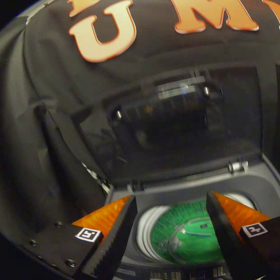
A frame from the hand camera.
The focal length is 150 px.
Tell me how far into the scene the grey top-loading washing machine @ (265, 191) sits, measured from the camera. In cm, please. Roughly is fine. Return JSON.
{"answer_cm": 21}
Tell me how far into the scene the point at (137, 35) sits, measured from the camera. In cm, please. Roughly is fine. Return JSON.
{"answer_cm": 41}
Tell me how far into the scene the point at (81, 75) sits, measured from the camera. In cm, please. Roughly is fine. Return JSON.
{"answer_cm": 57}
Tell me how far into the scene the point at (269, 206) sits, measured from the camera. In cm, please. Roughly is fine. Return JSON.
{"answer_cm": 19}
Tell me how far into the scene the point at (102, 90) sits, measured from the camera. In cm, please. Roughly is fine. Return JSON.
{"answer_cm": 59}
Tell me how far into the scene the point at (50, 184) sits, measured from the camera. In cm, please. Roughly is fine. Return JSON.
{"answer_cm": 58}
